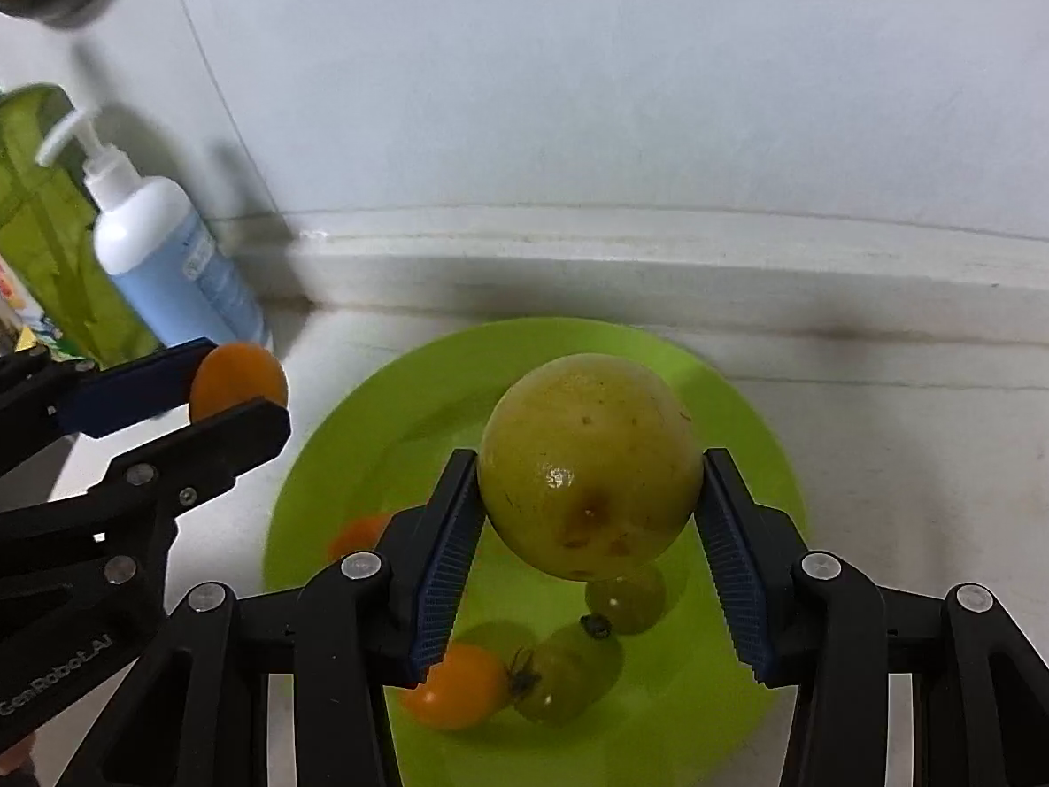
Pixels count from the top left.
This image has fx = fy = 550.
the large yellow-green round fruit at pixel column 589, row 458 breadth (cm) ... 4.3
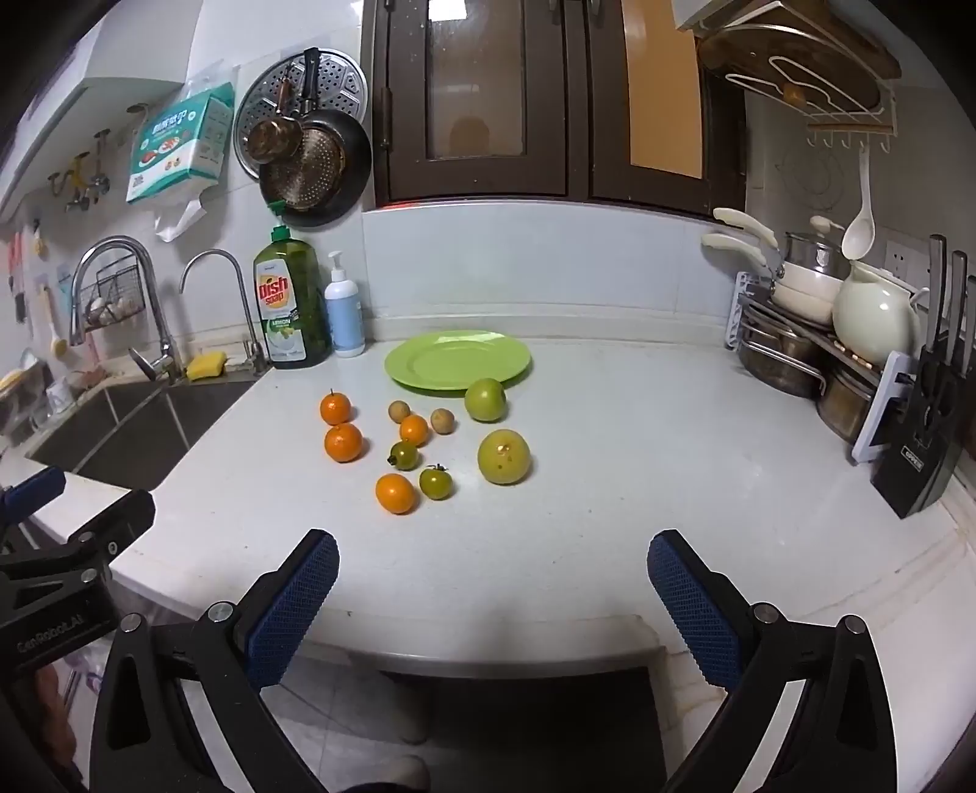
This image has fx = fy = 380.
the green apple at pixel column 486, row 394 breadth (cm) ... 4.7
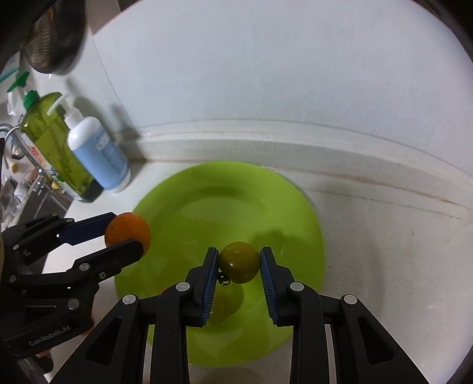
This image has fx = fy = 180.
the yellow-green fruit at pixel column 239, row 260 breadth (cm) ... 2.7
